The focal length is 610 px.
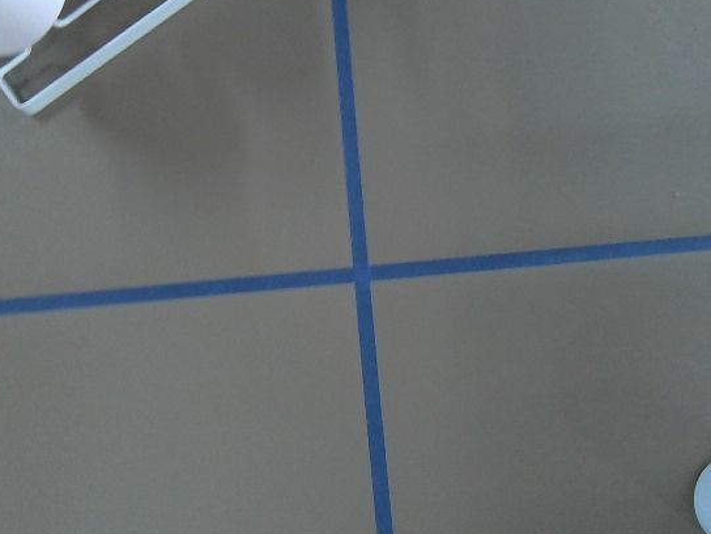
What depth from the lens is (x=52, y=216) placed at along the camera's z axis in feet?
1.249

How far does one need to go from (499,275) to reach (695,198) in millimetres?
138

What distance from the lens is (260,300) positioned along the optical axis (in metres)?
0.382

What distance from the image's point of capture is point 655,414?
38.8cm

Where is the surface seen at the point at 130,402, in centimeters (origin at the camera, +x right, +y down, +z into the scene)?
(-14.0, 8.4, 37.4)

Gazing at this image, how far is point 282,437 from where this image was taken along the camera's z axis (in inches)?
14.83

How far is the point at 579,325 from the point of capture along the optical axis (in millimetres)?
390

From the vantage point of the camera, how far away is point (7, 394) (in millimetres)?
371

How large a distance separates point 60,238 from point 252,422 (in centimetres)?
16.8

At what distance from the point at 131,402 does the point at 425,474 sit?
187 millimetres

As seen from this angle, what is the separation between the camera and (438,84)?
0.398 metres

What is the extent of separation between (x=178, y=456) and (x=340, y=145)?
219 millimetres

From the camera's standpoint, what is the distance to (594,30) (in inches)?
15.94

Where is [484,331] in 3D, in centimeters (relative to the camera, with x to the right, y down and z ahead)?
(8.1, 4.1, 38.7)

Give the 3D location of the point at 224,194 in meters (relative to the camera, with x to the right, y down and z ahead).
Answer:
(-0.084, -0.047, 0.386)

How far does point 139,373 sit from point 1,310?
95 mm

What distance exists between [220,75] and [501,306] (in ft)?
0.769

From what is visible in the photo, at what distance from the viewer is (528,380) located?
15.19 inches
